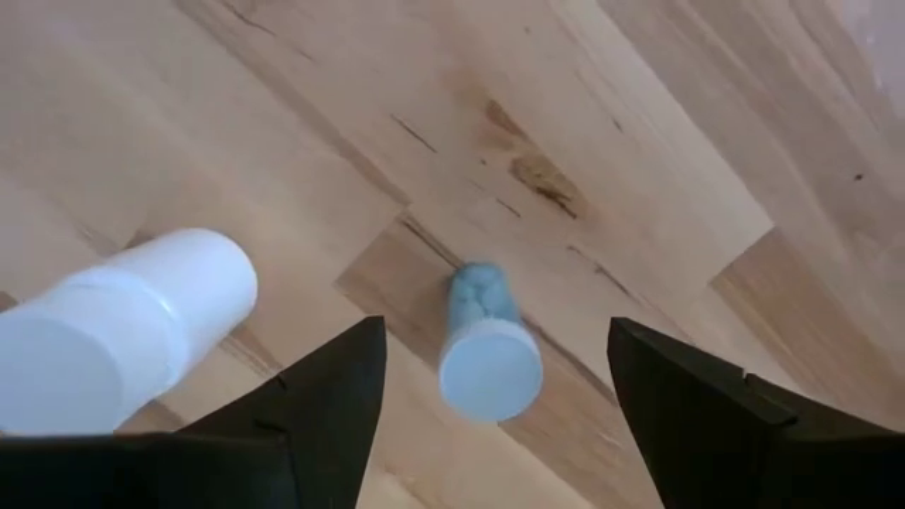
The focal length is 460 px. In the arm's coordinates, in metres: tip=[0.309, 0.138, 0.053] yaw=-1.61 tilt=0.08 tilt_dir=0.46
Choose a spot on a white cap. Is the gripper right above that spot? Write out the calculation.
White cap: pixel (487, 352)
Spot straight below the gripper: (501, 327)
Offset right in the image ≈ -0.004 m
Offset up in the image ≈ -0.007 m
Image right, in the arm's axes = (cos(yaw), sin(yaw)) = (cos(-1.61), sin(-1.61)) = (-0.039, -0.999)
Image up, in the arm's axes = (-sin(yaw), cos(yaw)) = (0.999, -0.039)
Move = offset right · image right + offset up · image up = -0.004 · (-0.039, -0.999) + (-0.007) · (0.999, -0.039) = (-0.007, 0.004) m
New position = tip + move = (0.309, 0.138) + (-0.007, 0.004) = (0.302, 0.142) m
Distance to move = √((-0.007)² + 0.004²) = 0.008 m
Lined up (within 0.02 m)? 0.008 < 0.02, so yes
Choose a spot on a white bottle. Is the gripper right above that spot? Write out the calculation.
White bottle: pixel (120, 332)
Spot straight below the gripper: (501, 327)
Offset right in the image ≈ -0.090 m
Offset up in the image ≈ 0.000 m
Image right, in the arm's axes = (cos(yaw), sin(yaw)) = (cos(-1.61), sin(-1.61)) = (-0.039, -0.999)
Image up, in the arm's axes = (-sin(yaw), cos(yaw)) = (0.999, -0.039)
Move = offset right · image right + offset up · image up = -0.090 · (-0.039, -0.999) + 0.000 · (0.999, -0.039) = (0.004, 0.090) m
New position = tip + move = (0.309, 0.138) + (0.004, 0.090) = (0.313, 0.228) m
Distance to move = √(0.004² + 0.090²) = 0.090 m
Lined up (within 0.02 m)? 0.090 ≥ 0.02, so no
